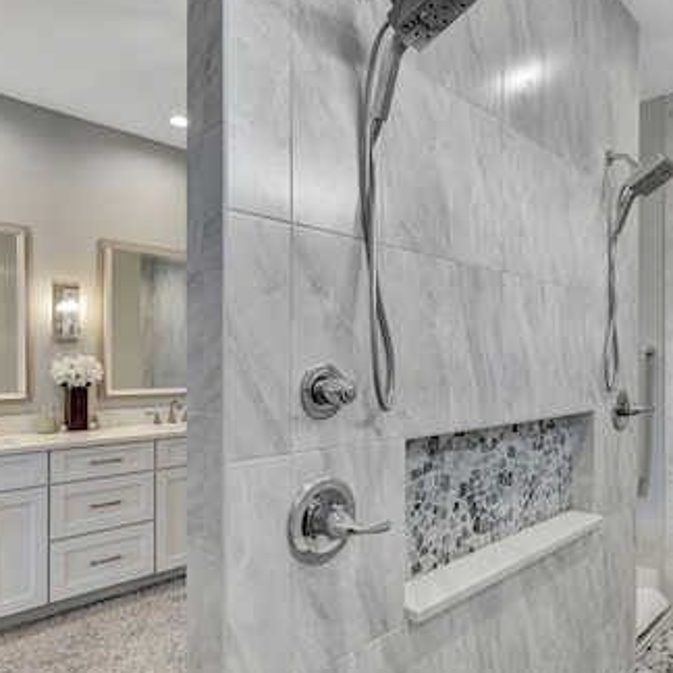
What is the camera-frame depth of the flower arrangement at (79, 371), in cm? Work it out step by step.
Edge pixels: (50, 370), (103, 372)
Physical size parallel to the image plane: about 31.6 cm
Size in pixels = sqrt((103 - 50)^2 + (372 - 370)^2) = 53 px
Focal length: about 570 px
Depth = focal length * physical size / size in pixels = 570 * 31.6 / 53 = 339.8 cm
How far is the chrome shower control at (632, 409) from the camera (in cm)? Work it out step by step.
Edge pixels: (612, 410), (654, 410)
Physical size parallel to the image plane: about 16.6 cm
Size in pixels = 654 - 612 = 42 px
Depth = focal length * physical size / size in pixels = 570 * 16.6 / 42 = 225.3 cm
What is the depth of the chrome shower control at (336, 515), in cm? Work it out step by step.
Edge pixels: (303, 563), (389, 520)
Physical size parallel to the image plane: about 18.7 cm
Size in pixels = sqrt((389 - 303)^2 + (563 - 520)^2) = 96 px
Depth = focal length * physical size / size in pixels = 570 * 18.7 / 96 = 111.0 cm
